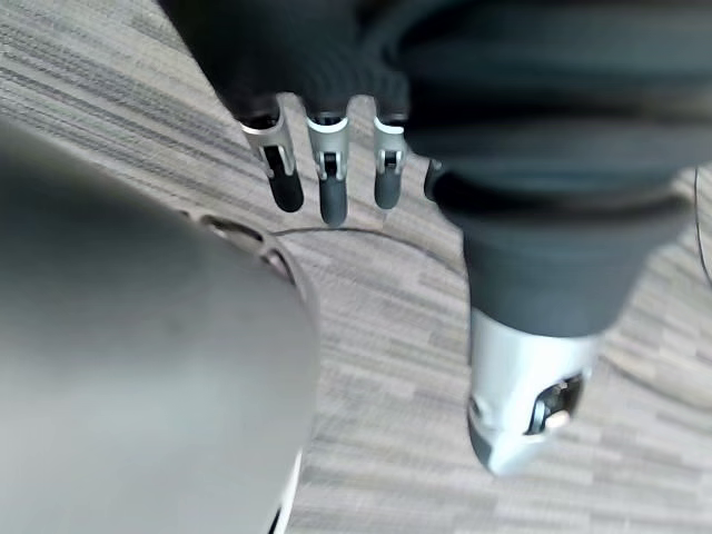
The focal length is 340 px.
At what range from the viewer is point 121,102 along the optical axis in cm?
50.4

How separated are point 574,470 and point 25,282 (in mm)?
1142

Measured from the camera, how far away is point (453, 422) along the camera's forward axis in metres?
0.748

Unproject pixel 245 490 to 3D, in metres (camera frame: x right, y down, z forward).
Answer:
(-0.049, 0.086, 0.136)

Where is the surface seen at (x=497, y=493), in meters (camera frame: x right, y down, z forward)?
(0.303, 0.503, 0.787)

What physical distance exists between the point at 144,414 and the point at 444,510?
810 millimetres

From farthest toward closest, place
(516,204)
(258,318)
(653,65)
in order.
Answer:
1. (258,318)
2. (516,204)
3. (653,65)

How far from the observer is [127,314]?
102 mm

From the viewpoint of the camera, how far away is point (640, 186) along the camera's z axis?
6.3cm

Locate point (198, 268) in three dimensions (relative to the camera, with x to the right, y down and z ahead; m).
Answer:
(-0.063, -0.003, 0.127)

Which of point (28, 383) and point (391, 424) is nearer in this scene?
point (28, 383)

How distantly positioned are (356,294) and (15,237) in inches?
23.09

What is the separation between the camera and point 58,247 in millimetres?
92

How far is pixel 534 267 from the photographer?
7.9 centimetres

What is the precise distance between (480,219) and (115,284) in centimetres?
10.4

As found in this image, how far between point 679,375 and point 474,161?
1517 millimetres

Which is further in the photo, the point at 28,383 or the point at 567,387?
the point at 567,387

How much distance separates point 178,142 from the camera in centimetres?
53.1

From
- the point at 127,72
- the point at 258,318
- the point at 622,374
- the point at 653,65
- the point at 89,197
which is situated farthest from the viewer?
the point at 622,374

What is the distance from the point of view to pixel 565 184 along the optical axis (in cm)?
6.3

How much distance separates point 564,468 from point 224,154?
3.505ft

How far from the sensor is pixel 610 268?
0.077 metres
